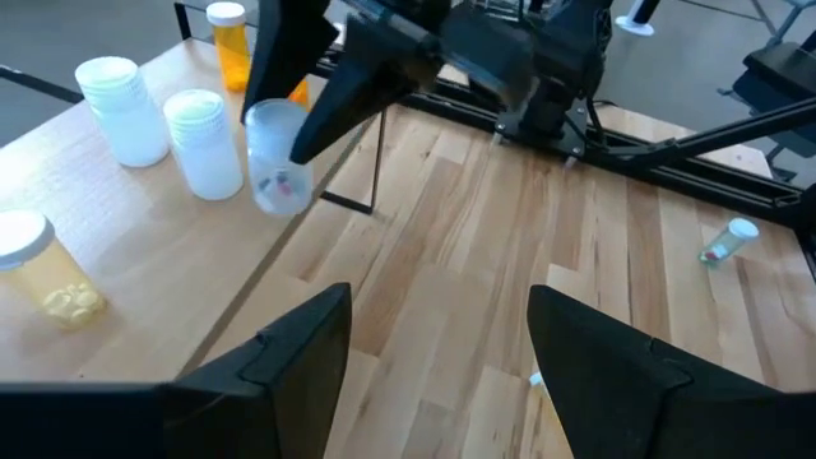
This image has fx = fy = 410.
Prompt: How far does the hand need to go straight ahead to be even with the orange medicine bottle near (231,45)? [cm]
Response: 24.8

Prompt: how far the round cap near (27,228) from gripper fingers
[cm]
Response: 17.1

Prompt: Sideways, where's the orange medicine bottle near (231,45) compared to the fingertips? [cm]
Response: left by 14.9

Prompt: Would the jaws have to travel up or down in the wrist-cam image to be aimed directly at the orange medicine bottle near (231,45)?
Response: up

